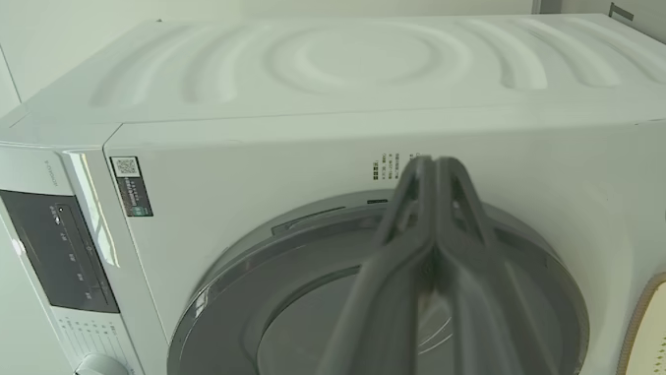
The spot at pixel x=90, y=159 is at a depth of 42 cm.
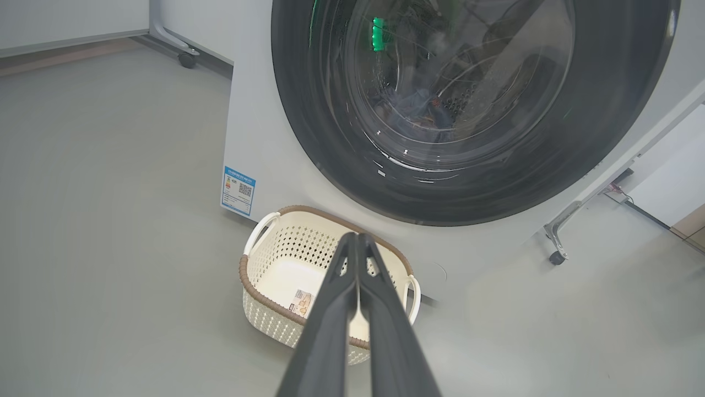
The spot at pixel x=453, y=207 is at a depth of 40 cm.
